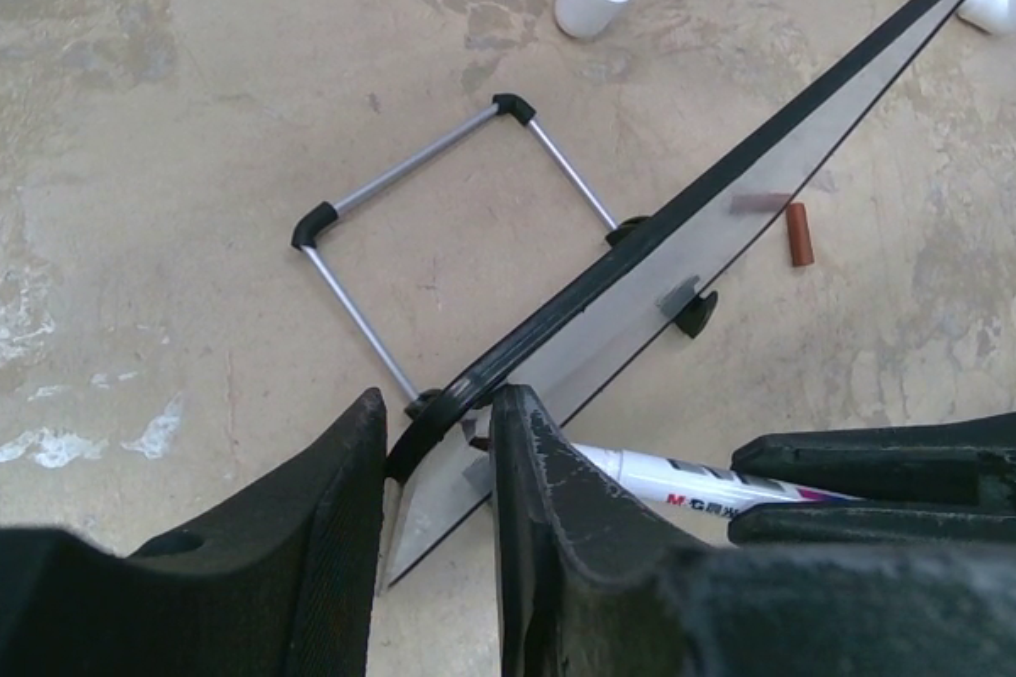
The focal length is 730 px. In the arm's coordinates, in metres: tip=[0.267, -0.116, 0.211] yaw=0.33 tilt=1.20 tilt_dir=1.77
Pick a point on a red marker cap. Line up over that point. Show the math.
Red marker cap: at (800, 232)
Spot straight below the gripper: (451, 396)
Offset right in the image: about 0.284 m
Offset up in the image: about 0.152 m
Image right, in the arm's axes = (cos(yaw), sin(yaw)) = (cos(0.33), sin(0.33)) = (0.946, 0.324)
Image up, in the arm's axes = (-sin(yaw), cos(yaw)) = (-0.324, 0.946)
Move = offset right * image right + offset up * image up = 0.284 * (0.946, 0.324) + 0.152 * (-0.324, 0.946) = (0.219, 0.236) m
New position = tip + move = (0.267, -0.116) + (0.219, 0.236) = (0.486, 0.120) m
Length of the move = sqrt(0.219^2 + 0.236^2) = 0.322 m
Lined up before moving (within 0.02 m)? 0.322 >= 0.02, so no
